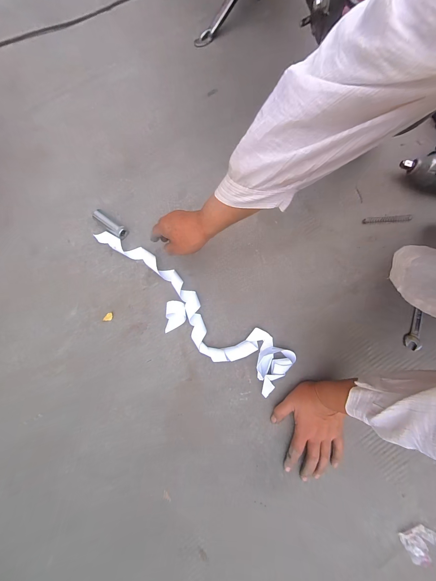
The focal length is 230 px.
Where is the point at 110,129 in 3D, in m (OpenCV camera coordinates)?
(-0.264, -0.396, 0.569)

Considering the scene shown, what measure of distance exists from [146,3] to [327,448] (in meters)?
1.181

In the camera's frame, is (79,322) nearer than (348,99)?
No

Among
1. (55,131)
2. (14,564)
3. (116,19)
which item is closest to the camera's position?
(14,564)

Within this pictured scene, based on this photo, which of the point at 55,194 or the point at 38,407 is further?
the point at 55,194

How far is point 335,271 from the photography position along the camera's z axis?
0.488 m

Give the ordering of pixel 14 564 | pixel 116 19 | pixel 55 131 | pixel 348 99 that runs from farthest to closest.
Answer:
pixel 116 19
pixel 55 131
pixel 14 564
pixel 348 99

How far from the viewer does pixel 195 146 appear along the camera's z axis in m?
0.563

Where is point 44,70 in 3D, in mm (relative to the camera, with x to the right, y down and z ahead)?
(-463, -588, 616)

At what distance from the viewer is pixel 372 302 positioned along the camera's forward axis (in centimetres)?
47.1

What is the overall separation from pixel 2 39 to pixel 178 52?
50.7cm

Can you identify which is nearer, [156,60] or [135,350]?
[135,350]

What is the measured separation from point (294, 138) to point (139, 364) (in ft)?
1.473

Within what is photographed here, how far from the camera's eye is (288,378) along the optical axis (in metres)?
0.448

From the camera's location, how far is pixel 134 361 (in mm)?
466

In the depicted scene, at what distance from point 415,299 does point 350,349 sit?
0.183 m

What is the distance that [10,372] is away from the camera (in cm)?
47.3

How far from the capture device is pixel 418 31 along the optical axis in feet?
0.468

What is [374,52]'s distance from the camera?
0.525ft

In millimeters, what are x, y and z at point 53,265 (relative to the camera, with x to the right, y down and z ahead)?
(-363, -56, 510)

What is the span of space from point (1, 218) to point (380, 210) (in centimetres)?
86.6

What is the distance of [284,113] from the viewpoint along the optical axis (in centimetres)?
20.9

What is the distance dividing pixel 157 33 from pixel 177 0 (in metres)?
0.134
